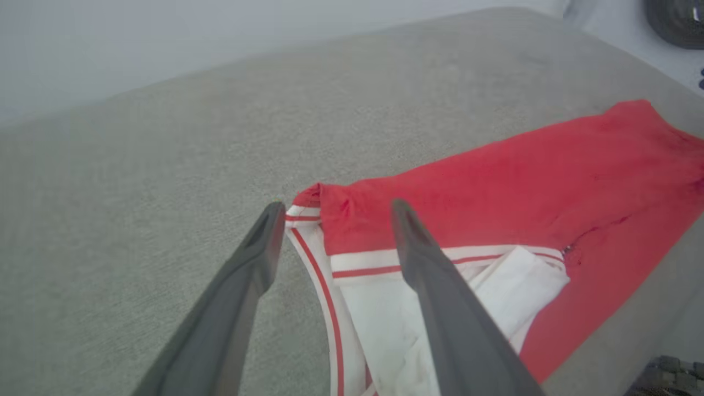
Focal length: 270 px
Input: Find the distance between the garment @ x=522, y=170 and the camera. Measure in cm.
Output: 24.9 centimetres, roughly.
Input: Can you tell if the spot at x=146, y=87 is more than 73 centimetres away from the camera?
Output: no
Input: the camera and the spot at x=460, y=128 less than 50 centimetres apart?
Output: yes
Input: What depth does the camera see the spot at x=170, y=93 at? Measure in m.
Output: It's about 0.318 metres away.
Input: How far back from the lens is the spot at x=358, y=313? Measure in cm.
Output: Close to 16.6 centimetres.
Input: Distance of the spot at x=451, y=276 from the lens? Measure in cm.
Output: Roughly 6.9 centimetres.
